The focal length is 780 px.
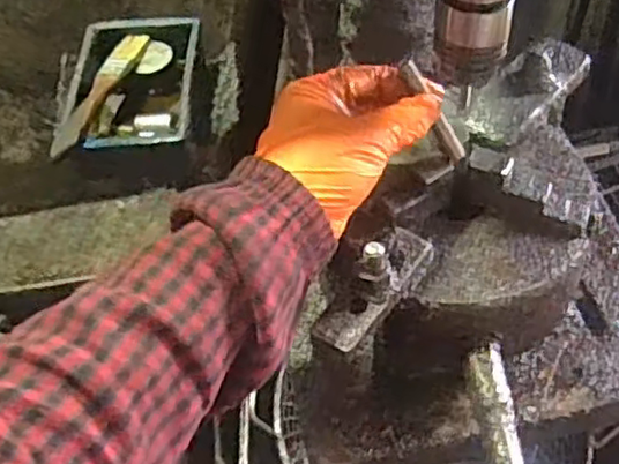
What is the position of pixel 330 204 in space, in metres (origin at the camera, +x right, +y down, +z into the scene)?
(0.013, -0.015, 0.426)

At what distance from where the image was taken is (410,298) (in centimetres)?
47.8

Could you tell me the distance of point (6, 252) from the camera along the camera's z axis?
1.130m

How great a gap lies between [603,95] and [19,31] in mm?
1106

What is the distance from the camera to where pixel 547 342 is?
53.5 cm

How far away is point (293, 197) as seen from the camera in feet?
1.353

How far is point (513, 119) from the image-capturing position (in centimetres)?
54.2

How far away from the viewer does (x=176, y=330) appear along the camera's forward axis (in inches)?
14.65

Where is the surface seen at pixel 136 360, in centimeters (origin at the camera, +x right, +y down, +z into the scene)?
(-7.3, 5.5, 36.2)

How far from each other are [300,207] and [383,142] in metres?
0.067

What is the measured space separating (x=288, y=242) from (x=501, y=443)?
0.586 ft

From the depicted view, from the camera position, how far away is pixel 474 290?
476mm

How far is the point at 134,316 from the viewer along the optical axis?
36.9 centimetres

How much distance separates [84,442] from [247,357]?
0.347ft

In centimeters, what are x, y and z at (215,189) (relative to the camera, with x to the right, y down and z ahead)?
(-4.6, -2.2, 40.6)

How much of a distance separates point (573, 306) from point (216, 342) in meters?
0.286

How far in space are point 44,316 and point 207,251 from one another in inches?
2.99

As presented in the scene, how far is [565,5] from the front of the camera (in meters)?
1.329

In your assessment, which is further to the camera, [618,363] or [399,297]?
[618,363]

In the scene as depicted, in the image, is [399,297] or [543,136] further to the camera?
[543,136]
